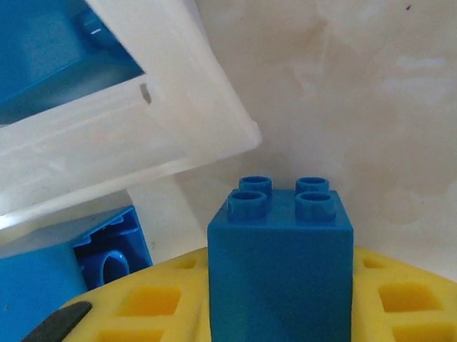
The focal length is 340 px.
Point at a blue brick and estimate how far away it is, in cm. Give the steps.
Pixel: (281, 244)
Opposite edges: (209, 259), (352, 259)
Size in pixels = 352 − 209 = 143 px
True size ≈ 3.0 cm
Depth = focal length × true size ÷ size in pixels = 340 × 3.0 ÷ 143 = 7.1 cm
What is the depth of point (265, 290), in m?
0.071
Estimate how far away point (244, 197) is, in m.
0.083
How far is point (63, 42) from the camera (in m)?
0.076
